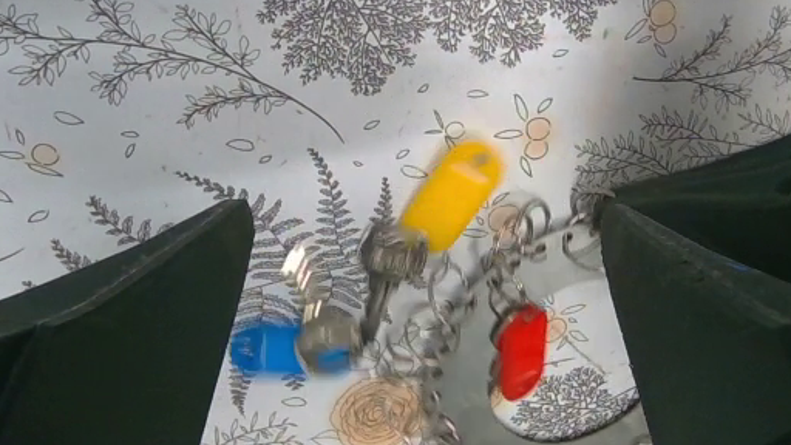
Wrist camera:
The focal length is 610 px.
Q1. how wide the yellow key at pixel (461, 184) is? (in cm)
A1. Probably around 2.2 centimetres.

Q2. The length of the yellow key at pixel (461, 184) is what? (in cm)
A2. 4.0 centimetres, roughly.

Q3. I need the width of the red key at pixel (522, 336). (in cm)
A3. About 2.0 centimetres across.

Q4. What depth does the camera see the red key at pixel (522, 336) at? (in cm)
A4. The red key at pixel (522, 336) sits about 24.4 centimetres away.

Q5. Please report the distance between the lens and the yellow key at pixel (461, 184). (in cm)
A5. Estimated at 21.5 centimetres.

